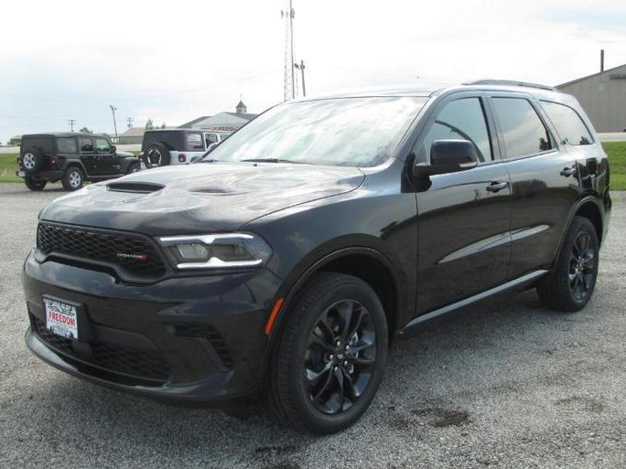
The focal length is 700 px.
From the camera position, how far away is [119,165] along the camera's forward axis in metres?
23.3

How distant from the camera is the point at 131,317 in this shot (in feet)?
9.75

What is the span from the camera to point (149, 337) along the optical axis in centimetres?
296

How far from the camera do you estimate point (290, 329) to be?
3.09m

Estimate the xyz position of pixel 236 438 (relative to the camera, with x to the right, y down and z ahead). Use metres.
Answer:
(-0.37, 0.98, 3.38)

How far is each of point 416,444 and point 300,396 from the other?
2.03ft

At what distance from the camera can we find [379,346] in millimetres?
3561

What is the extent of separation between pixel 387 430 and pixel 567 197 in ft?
8.91

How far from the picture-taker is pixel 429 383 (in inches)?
161

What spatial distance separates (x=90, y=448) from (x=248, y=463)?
0.77 metres

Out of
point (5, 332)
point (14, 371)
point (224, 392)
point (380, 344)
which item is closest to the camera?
point (224, 392)

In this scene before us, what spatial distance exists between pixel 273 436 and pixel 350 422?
380mm

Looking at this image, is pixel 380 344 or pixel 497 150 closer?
pixel 380 344

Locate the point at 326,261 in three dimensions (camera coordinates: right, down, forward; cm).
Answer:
(6, 13, 323)

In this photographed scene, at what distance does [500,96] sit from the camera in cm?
483

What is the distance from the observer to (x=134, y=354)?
309cm

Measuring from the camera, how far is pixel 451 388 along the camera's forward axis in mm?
4028

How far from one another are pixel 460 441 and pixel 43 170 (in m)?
19.8

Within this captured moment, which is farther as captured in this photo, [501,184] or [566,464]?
[501,184]

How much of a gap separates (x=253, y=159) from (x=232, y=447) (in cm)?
183

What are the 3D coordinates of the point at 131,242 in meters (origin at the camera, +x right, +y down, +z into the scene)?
(-0.79, 0.04, 3.06)

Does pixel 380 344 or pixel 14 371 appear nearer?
pixel 380 344

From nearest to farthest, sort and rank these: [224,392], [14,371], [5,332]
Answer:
[224,392] < [14,371] < [5,332]
